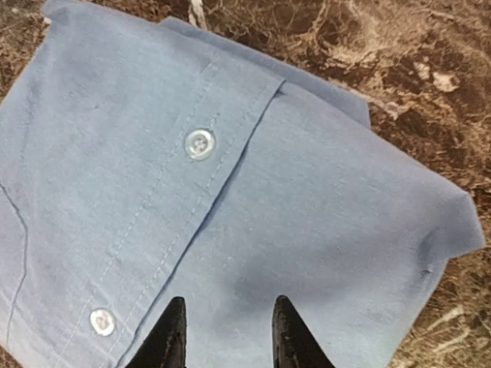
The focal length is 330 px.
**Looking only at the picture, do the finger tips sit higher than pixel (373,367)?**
Yes

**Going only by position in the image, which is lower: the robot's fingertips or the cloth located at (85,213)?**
The robot's fingertips

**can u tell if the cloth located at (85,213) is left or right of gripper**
Left

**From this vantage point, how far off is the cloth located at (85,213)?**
13.7 cm

